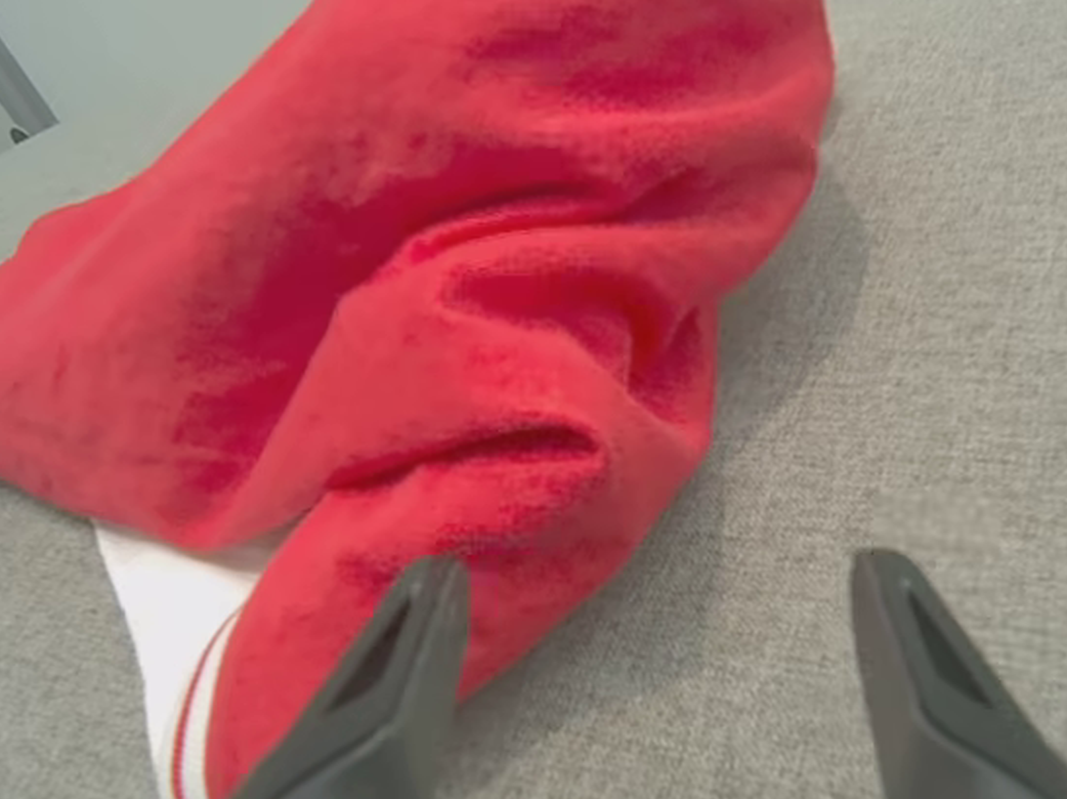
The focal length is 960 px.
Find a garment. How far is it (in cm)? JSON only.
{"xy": [358, 335], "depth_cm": 14.6}
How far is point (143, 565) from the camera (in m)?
0.211
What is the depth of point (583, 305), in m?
0.151
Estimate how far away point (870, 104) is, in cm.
24.3
